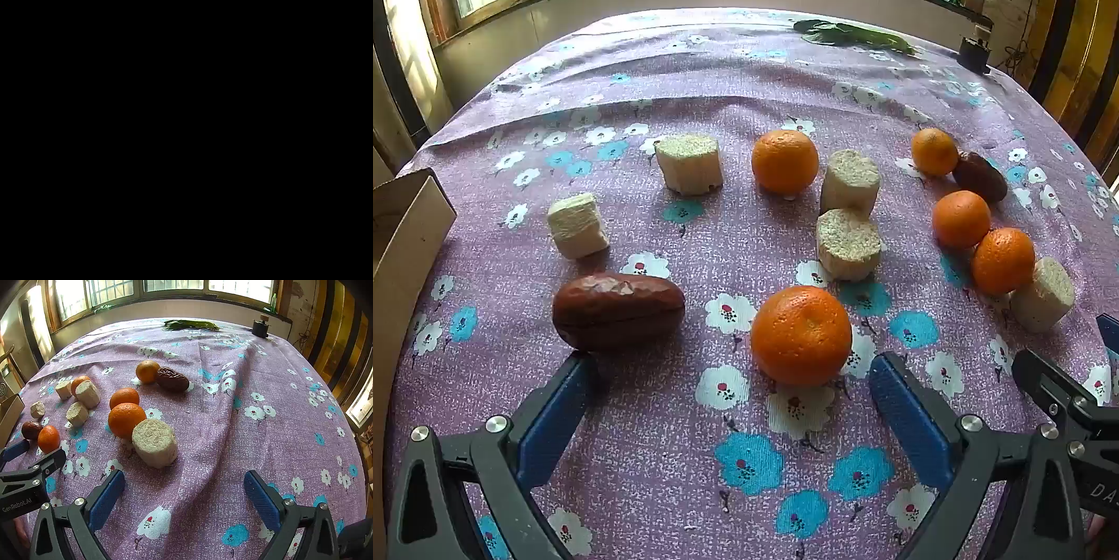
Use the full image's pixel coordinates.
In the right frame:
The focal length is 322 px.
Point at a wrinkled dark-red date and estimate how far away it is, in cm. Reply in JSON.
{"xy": [619, 308], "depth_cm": 10.1}
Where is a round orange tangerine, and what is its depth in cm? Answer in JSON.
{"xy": [800, 335], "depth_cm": 9.3}
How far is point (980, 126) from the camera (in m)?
0.24
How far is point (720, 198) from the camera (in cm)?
16.5
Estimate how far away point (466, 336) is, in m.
0.11
